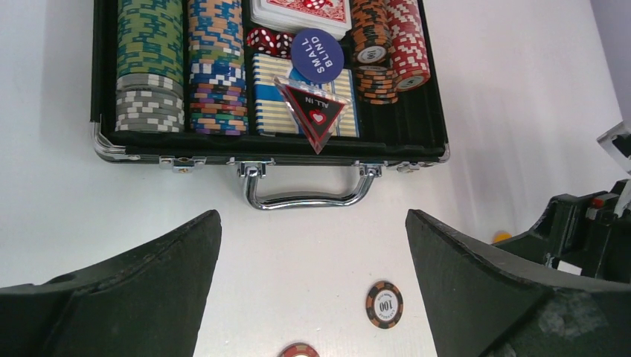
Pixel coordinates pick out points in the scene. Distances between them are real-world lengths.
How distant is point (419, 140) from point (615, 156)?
15.2cm

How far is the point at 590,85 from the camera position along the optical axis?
1.871 feet

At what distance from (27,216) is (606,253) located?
410 millimetres

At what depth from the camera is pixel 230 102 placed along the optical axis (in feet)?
0.709

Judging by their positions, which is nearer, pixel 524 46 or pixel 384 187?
pixel 384 187

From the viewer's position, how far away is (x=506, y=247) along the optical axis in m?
0.313

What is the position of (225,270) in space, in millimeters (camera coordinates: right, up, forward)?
(-68, -67, 236)

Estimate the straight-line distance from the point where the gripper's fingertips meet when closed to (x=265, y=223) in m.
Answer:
0.116

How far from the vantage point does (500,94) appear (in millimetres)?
438

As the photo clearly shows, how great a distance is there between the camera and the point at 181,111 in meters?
0.208

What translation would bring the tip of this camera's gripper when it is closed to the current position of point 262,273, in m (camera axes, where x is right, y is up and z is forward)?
(-0.041, -0.055, 0.098)

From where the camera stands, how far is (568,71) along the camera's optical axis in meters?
0.544

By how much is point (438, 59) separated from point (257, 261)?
0.325m

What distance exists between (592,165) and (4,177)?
71.6 centimetres

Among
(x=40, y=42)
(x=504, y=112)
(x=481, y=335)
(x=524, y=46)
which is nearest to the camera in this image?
(x=481, y=335)

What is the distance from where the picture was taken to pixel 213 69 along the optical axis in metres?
0.216

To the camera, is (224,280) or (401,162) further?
(401,162)

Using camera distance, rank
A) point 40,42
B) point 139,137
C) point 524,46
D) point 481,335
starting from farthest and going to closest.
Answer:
point 524,46 → point 40,42 → point 139,137 → point 481,335

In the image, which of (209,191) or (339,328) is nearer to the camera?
(209,191)

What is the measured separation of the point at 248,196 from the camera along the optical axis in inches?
9.49

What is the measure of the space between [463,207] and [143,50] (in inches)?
13.36

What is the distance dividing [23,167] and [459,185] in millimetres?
385

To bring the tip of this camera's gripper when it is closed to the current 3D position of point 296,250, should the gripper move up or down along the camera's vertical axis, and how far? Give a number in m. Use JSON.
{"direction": "down", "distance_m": 0.041}

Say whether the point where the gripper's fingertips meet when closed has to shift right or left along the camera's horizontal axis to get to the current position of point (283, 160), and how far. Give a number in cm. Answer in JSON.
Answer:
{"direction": "left", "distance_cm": 2.4}

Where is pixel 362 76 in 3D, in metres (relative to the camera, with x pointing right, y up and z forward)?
(0.042, 0.094, 0.292)

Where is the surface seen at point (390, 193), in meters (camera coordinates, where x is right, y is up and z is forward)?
(0.073, -0.014, 0.319)

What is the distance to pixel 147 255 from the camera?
0.092m
